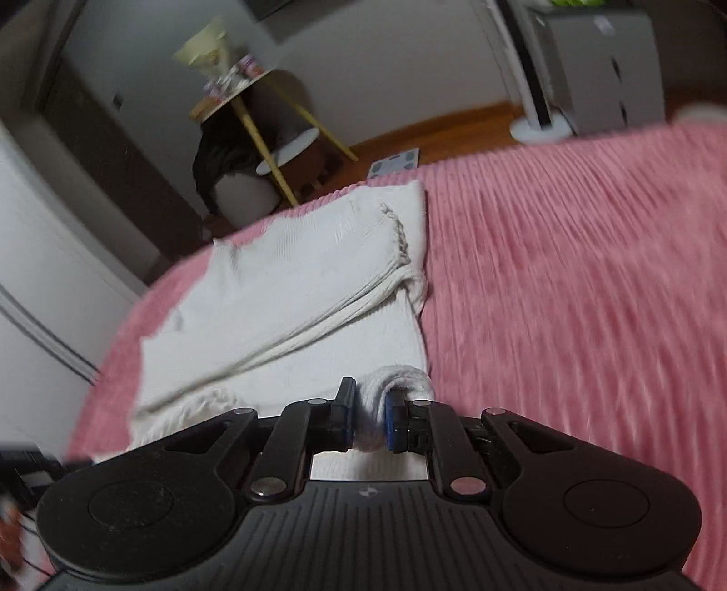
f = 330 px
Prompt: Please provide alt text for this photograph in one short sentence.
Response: A black gripper pinches a white cloth lying on a pink bed cover.

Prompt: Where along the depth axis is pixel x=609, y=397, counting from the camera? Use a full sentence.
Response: Measured from the camera, pixel x=609, y=397 is 14.6 centimeters away.

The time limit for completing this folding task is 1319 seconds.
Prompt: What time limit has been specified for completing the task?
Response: 1319 seconds

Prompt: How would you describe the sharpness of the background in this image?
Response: Soft and somewhat blurred

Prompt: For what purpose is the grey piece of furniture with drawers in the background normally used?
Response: Storing belongings

